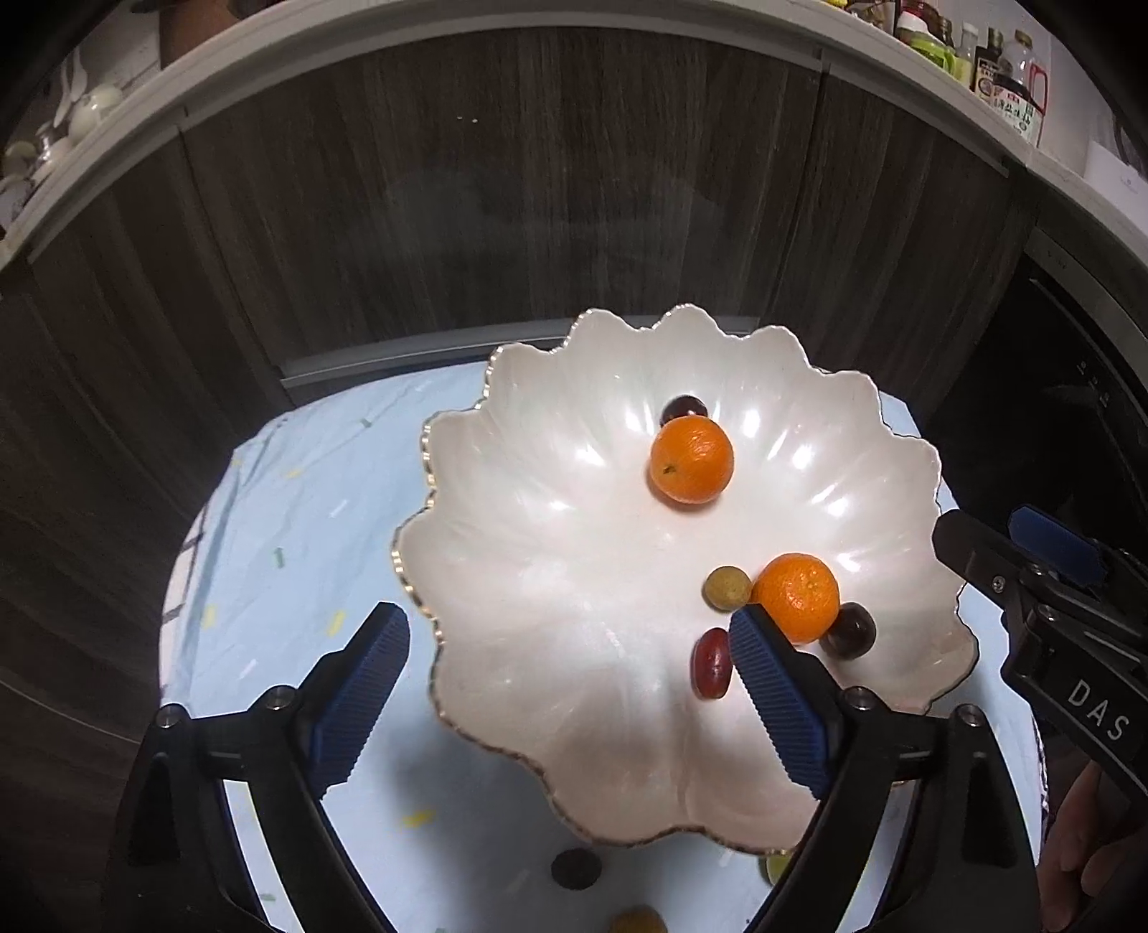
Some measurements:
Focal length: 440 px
(1) Can you tell whether the mandarin @ x=691, y=455 is broader than 3 centimetres?
A) No
B) Yes
Solution: B
(2) Estimate, in the real 3D scene, the distance from the white scalloped bowl @ x=556, y=581 to the dark fruit @ x=851, y=636.
A) 15.4 centimetres
B) 27.7 centimetres
Solution: A
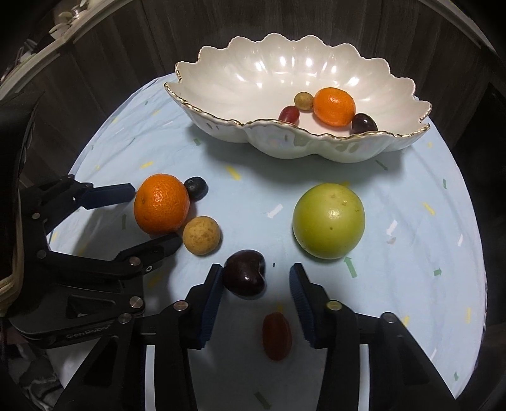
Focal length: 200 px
(3) Estimate, in the real 3D scene, the distance from the pale blue patterned cloth @ x=415, y=264 to the green apple @ x=329, y=216.
A) 2.7 centimetres
B) 5.1 centimetres
C) 9.6 centimetres
D) 1.4 centimetres
Solution: C
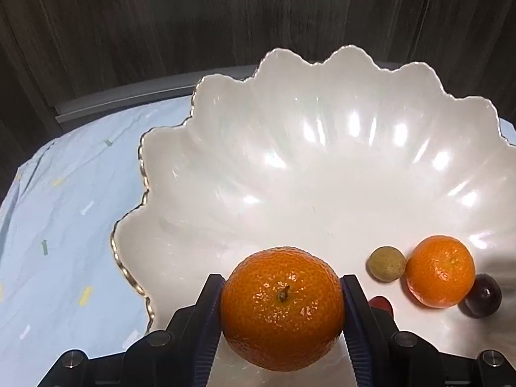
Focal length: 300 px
(4) Estimate, in the real 3D scene, the distance from the mandarin @ x=280, y=307 to the white scalloped bowl @ x=341, y=158.
A) 16.8 centimetres
B) 27.9 centimetres
Solution: A
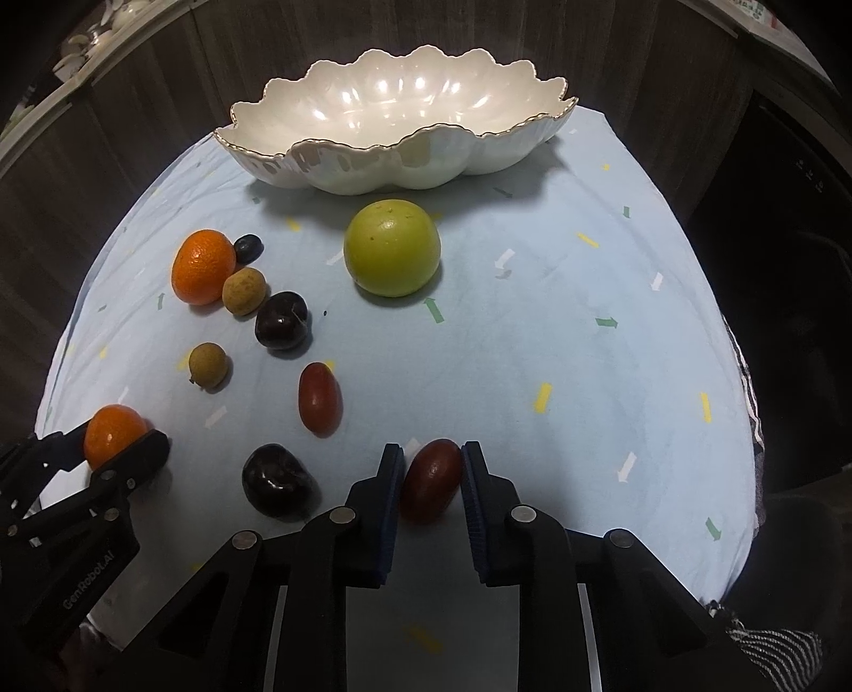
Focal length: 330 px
(5) Estimate, in the real 3D scene, the distance from the bowl @ x=421, y=118 to the red oval fruit @ x=433, y=477.
A) 3.6 centimetres
B) 31.4 centimetres
C) 15.3 centimetres
D) 7.4 centimetres
Solution: B
